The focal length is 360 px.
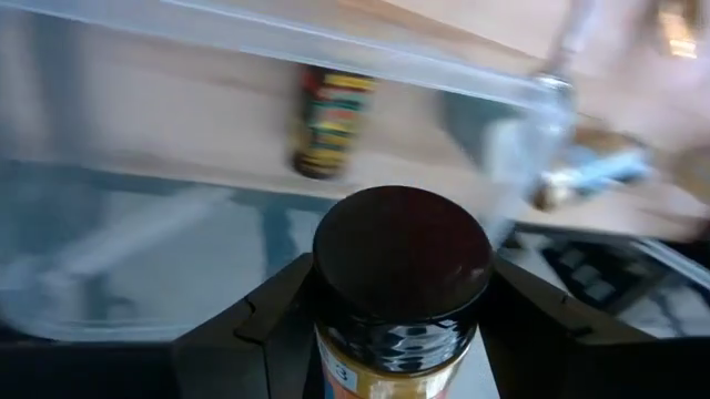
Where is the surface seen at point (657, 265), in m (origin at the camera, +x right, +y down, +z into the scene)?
(0.534, 0.112, 0.634)

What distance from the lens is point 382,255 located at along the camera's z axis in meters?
0.08

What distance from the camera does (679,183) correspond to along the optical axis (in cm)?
47.4

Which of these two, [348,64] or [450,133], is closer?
[348,64]

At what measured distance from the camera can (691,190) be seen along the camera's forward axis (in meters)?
0.45

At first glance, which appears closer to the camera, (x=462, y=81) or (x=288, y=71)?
(x=288, y=71)

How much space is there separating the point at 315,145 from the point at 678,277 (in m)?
0.71

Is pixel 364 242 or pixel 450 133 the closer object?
pixel 364 242

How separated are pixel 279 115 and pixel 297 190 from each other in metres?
0.08

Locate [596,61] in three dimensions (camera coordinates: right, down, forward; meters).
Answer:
(0.216, -0.129, 0.323)

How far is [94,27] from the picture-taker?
0.23 metres

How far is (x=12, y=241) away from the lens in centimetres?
33.0

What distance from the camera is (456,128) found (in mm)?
342

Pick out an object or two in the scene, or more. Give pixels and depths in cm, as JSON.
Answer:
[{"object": "dark brown lid", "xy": [402, 261], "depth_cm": 8.1}]

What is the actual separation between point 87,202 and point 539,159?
1.478 feet

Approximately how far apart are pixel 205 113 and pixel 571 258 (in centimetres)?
79.0

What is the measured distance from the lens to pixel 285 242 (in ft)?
1.31

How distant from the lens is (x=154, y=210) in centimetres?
33.6
